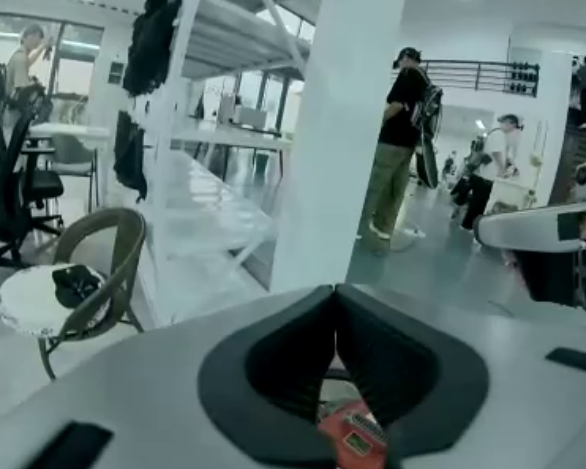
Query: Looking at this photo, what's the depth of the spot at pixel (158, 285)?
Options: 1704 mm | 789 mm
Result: 789 mm
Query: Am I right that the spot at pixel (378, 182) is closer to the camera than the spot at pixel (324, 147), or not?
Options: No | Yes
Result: No
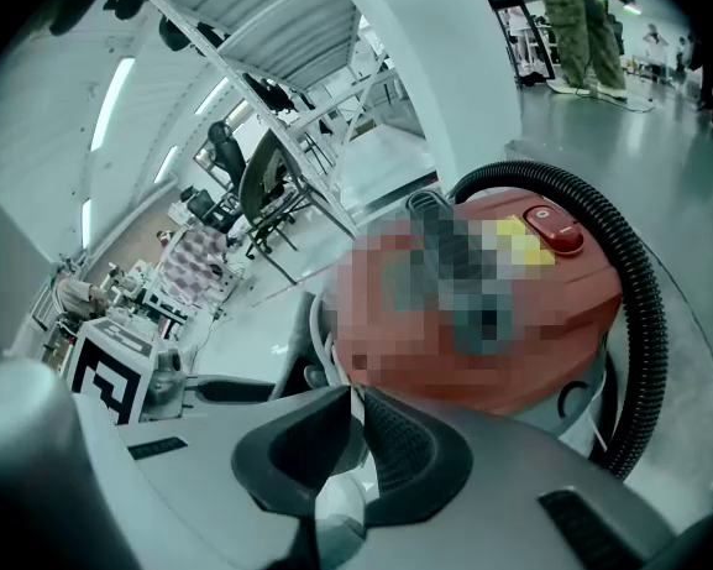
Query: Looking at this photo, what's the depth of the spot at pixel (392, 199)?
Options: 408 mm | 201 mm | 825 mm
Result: 825 mm
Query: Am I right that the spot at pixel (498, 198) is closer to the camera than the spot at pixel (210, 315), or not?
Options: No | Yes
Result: Yes
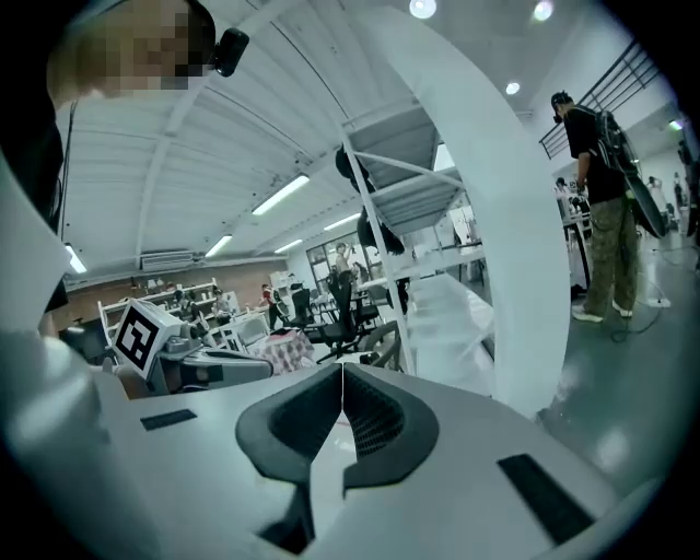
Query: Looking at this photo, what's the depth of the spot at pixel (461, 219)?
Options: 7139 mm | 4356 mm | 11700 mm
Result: 4356 mm
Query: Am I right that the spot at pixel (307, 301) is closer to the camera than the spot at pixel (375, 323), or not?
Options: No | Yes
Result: No
